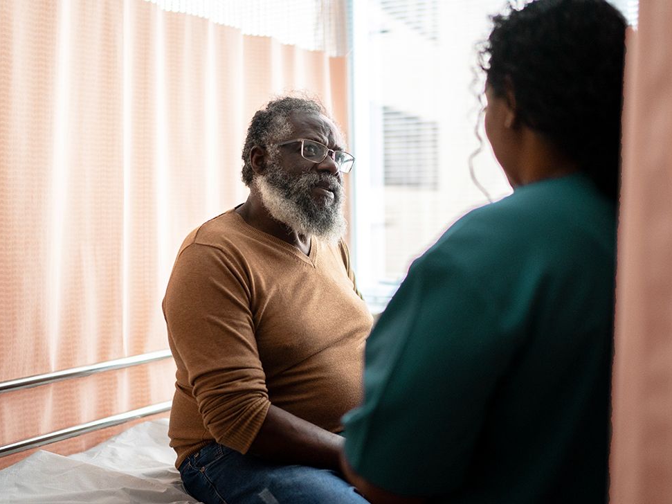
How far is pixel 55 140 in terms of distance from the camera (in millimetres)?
2000

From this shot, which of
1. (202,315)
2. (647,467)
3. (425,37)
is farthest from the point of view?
(425,37)

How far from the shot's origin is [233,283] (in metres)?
1.57

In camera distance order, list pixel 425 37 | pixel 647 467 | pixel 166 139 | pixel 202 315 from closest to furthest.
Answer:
pixel 647 467 → pixel 202 315 → pixel 166 139 → pixel 425 37

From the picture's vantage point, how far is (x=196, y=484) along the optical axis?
1592 mm

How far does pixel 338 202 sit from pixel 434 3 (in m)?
1.39

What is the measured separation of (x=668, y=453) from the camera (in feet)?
1.83

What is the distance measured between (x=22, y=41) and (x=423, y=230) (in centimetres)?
171

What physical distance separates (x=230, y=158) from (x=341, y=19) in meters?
0.88

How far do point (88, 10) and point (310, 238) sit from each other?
94 centimetres

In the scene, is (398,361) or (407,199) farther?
(407,199)

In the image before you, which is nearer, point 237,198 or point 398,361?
point 398,361

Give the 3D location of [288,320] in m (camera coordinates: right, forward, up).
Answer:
(-0.11, 1.64, -0.15)

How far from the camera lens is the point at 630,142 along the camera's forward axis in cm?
58

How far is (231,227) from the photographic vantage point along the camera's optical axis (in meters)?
1.73

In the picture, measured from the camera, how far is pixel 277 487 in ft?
4.70

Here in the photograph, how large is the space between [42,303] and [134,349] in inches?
14.8

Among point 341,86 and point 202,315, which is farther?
point 341,86

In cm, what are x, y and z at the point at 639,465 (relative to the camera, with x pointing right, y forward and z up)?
(24, 57, -17)

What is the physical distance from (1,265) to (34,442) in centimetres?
48

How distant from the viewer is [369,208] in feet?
10.8

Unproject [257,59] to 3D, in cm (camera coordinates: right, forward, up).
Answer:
(-30, 275, 72)

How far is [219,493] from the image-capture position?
1.53 m
